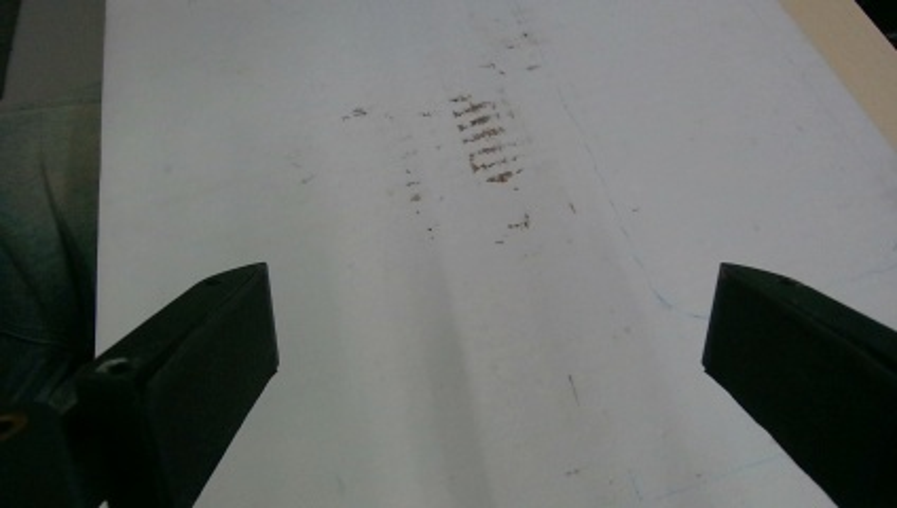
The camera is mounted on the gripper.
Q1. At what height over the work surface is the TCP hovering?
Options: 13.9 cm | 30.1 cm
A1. 13.9 cm

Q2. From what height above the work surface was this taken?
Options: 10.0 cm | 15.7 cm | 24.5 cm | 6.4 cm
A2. 24.5 cm

